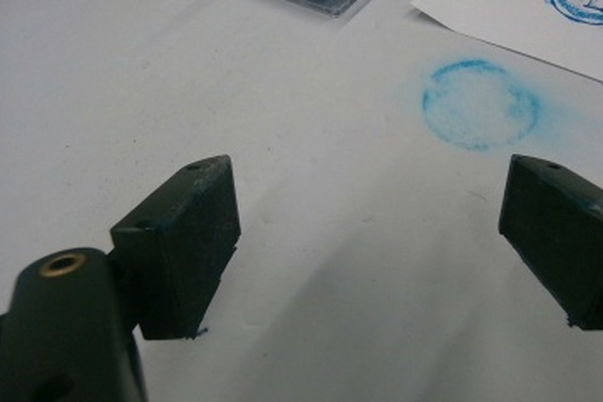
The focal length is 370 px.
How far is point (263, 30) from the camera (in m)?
0.192
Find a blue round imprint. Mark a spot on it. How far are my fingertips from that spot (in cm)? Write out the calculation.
Where the fingertips would meet: at (367, 185), depth: about 10.8 cm
Blue round imprint: at (481, 109), depth: about 14.6 cm
Forward = object depth - fingertip depth = 14.6 - 10.8 = 3.8 cm
Right of the fingertips: about 4.8 cm
Down from the fingertips: about -3.2 cm
Total distance = sqrt(forward^2 + right^2 + down^2) = sqrt(3.8^2 + 4.8^2 + (-3.2)^2) = 6.9 cm
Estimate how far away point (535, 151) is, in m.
0.133
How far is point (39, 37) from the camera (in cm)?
21.9
